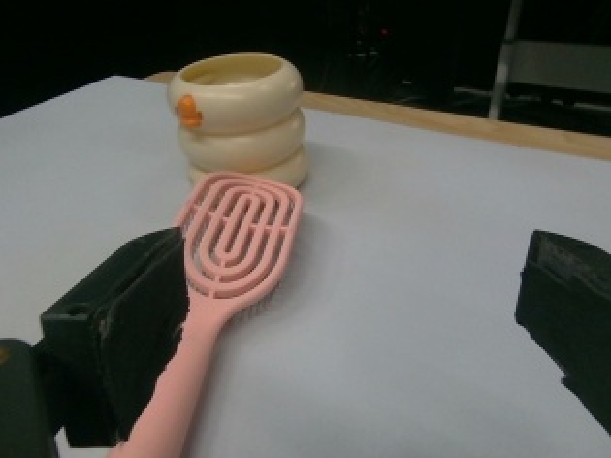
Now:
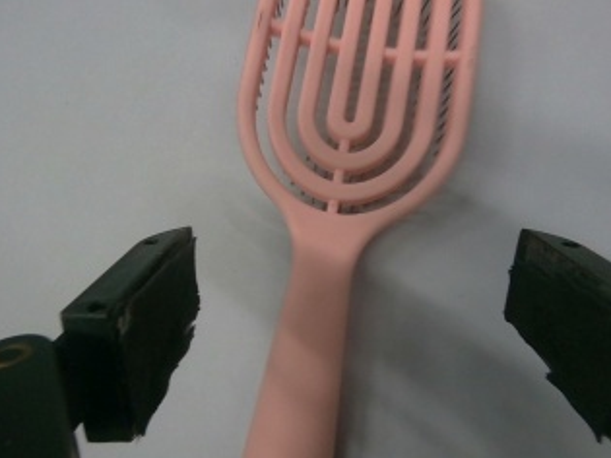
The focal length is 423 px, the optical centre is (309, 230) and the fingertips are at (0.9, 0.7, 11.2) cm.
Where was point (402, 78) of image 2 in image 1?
[258, 237]
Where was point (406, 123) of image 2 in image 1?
[257, 255]
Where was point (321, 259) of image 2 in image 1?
[199, 322]
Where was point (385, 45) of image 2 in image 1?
[251, 222]
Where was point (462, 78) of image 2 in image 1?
[287, 237]
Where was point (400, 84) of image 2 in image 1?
[256, 239]
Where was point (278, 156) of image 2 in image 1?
[184, 266]
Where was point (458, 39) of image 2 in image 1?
[288, 222]
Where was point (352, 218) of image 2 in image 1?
[221, 301]
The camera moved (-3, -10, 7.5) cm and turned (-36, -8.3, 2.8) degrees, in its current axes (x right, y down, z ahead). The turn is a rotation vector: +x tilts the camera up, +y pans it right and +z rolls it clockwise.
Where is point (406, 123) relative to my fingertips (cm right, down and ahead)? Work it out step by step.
In image 1: (257, 255)
Lens distortion: small
Without the rotation = (257, 255) rotated by (36, 8.3, -2.8) degrees = (311, -39)
Disparity in y = -39 - 123 = -162 px
Pixels from centre = -39 - 230 = -269 px
Depth = (focal length · move down - pixels from centre · move ahead) / disparity = (423 · (-10) - (-269) · 7.5) / (-162) = (-4230 - (-2017.5)) / (-162) = -2212.5 / (-162) = 13.7 cm
Right of the camera = (x - centre x) · depth / focal length = (406 - 309) · 13.7 / 423 = 3.1 cm
Down from the camera = (y - centre y) · depth / focal length = (123 - 230) · 13.7 / 423 = -3.5 cm
From the fingertips = (right, down, depth) - fingertips = (3.1, -3.5, 13.7) - (0.9, 0.7, 11.2) = (2.2, -4.2, 2.5) cm
Between the fingers? no
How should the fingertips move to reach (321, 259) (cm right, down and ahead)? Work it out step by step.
In image 1: (199, 322)
Lens distortion: small
Without the rotation = (199, 322) rotated by (36, 8.3, -2.8) degrees = (257, 49)
Disparity in y = 49 - 259 = -210 px
Pixels from centre = 49 - 230 = -181 px
Depth = (focal length · move down - pixels from centre · move ahead) / disparity = (423 · (-10) - (-181) · 7.5) / (-210) = (-4230 - (-1357.5)) / (-210) = -2872.5 / (-210) = 13.7 cm
Right of the camera = (x - centre x) · depth / focal length = (321 - 309) · 13.7 / 423 = 0.4 cm
Down from the camera = (y - centre y) · depth / focal length = (259 - 230) · 13.7 / 423 = 0.9 cm
From the fingertips = (right, down, depth) - fingertips = (0.4, 0.9, 13.7) - (0.9, 0.7, 11.2) = (-0.5, 0.2, 2.5) cm
Between the fingers? no
